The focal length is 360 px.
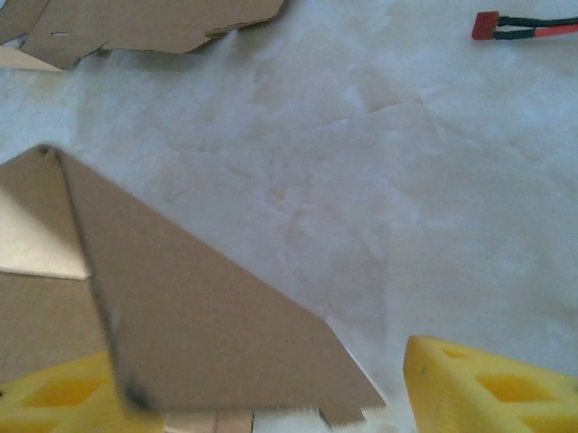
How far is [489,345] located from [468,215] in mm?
60

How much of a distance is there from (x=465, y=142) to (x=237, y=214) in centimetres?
13.7

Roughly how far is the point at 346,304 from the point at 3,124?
0.45 m

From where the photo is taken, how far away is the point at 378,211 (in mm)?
191

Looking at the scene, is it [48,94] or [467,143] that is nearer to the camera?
[467,143]

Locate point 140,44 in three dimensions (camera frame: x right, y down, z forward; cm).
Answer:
(-13.4, -15.8, 31.6)

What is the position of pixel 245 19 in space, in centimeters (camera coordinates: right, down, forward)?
(-3.5, -16.2, 28.4)

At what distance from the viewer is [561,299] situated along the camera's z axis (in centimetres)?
14.6

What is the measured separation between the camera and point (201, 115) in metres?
0.27

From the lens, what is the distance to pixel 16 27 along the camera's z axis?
457 mm

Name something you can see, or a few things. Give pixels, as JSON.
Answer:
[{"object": "red-black cable", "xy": [524, 25]}]

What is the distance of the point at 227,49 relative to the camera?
0.951 feet

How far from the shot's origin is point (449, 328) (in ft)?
0.52

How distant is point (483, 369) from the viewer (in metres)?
0.07

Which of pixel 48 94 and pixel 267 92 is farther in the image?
pixel 48 94

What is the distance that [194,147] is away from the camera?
10.39 inches

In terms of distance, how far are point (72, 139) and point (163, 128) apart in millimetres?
115
